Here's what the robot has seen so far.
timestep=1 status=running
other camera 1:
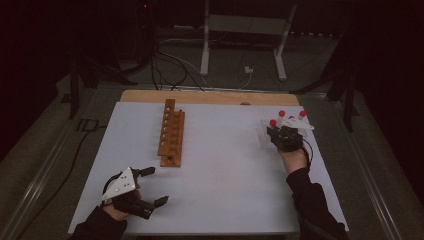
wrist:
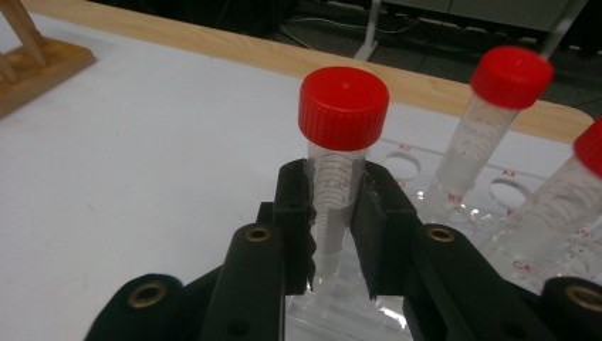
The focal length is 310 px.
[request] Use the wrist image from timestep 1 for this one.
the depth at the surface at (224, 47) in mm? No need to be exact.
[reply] 398
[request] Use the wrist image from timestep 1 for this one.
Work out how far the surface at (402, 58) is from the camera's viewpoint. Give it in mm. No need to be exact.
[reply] 1567
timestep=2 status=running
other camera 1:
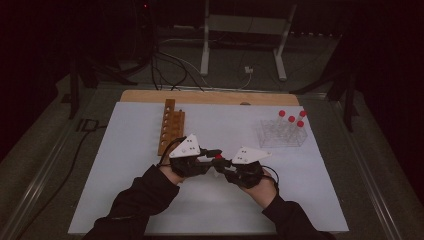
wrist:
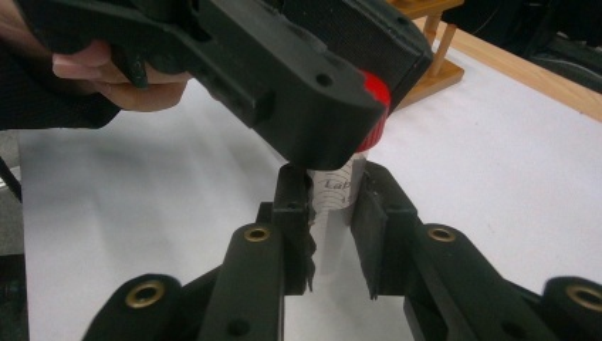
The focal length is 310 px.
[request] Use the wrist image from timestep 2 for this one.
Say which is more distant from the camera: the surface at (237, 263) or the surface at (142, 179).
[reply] surface at (142, 179)
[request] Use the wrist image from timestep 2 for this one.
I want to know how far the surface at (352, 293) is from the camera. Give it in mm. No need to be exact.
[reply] 200
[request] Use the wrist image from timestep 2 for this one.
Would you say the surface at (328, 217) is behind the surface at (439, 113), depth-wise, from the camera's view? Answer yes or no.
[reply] no
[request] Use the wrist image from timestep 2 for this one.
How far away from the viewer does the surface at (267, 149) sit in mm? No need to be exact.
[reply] 286
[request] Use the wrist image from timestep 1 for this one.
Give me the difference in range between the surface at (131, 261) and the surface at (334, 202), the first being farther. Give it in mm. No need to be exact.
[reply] 96
